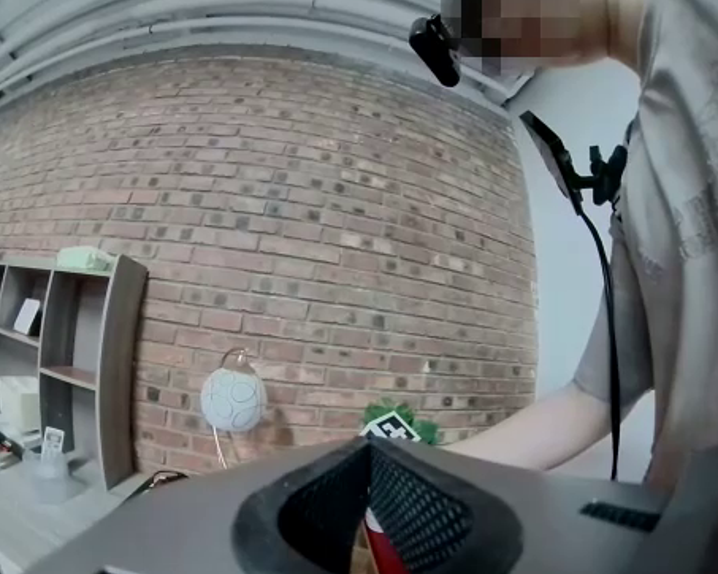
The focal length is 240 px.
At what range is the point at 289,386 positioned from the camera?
0.609 m

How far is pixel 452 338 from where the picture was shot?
75.4 cm

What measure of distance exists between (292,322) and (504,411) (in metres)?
0.833

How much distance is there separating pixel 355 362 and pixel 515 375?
0.647 metres

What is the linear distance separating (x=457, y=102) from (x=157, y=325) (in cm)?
164.0

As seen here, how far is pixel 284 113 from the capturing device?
2.704 ft

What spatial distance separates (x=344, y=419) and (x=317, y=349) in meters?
0.218

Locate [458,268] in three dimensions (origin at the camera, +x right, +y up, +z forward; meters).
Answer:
(0.356, 0.070, 0.822)

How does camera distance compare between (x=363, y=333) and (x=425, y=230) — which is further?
(x=425, y=230)

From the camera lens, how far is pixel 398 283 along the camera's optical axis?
75.3cm

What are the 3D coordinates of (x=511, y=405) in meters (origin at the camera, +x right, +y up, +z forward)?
(0.591, -0.445, 0.756)

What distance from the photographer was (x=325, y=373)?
2.099 ft

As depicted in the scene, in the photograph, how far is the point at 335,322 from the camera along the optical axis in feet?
2.231

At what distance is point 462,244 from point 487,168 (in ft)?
1.568

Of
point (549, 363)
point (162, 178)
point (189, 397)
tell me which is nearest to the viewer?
point (189, 397)

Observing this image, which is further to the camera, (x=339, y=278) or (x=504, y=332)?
(x=504, y=332)

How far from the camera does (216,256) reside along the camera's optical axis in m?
0.651

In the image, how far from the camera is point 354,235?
0.757 m

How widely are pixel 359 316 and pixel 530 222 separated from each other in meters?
0.951

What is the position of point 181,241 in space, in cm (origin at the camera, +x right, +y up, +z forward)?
(-53.5, 14.9, 63.8)

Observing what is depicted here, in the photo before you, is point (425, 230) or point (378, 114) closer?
point (425, 230)

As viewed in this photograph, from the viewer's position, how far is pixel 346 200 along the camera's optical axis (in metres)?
0.781

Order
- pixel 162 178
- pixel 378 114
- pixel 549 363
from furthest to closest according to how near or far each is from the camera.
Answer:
pixel 378 114 > pixel 549 363 > pixel 162 178
